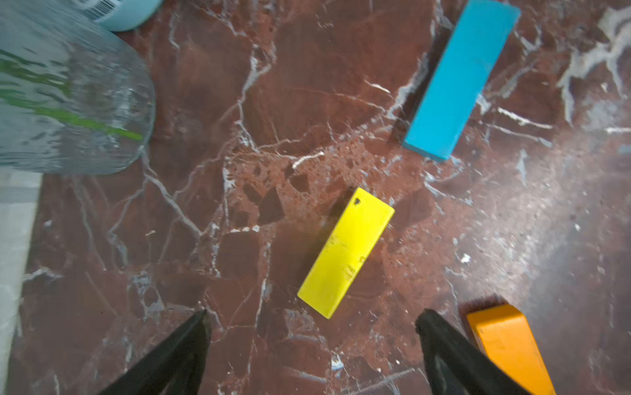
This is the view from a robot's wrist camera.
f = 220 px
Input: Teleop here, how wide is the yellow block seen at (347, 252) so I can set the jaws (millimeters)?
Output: 29mm.
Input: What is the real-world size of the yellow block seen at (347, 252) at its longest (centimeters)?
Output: 8.9cm.
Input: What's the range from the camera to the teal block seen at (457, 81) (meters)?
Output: 0.137m.
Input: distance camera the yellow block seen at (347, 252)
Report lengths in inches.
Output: 6.2in.
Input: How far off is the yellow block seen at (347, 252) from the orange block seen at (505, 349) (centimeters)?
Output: 11.1cm.
